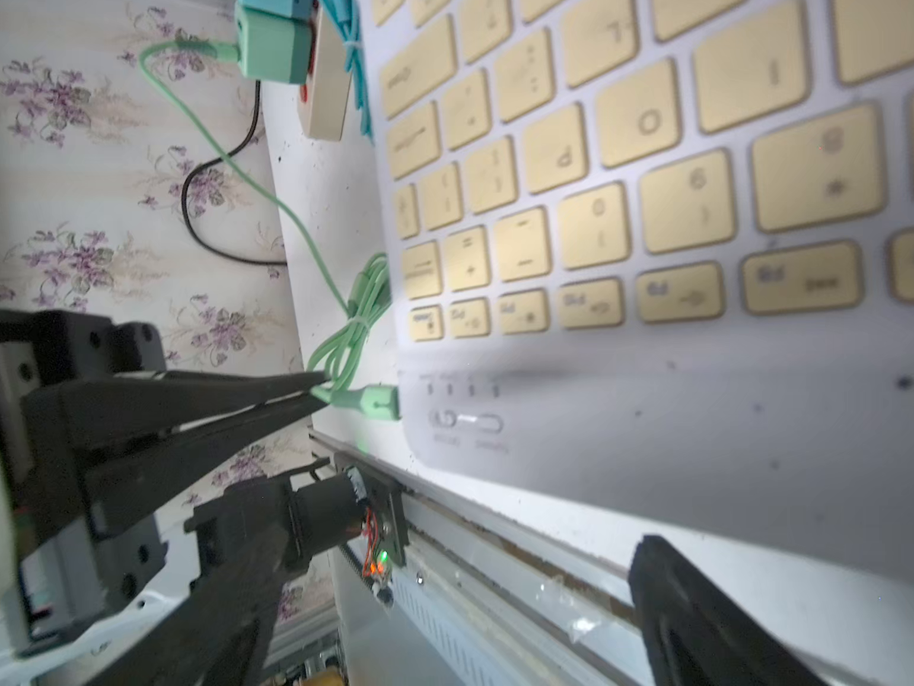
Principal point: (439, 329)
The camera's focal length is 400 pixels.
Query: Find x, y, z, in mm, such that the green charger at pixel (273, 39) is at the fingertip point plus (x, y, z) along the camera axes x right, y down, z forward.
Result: (-128, -247, 195)
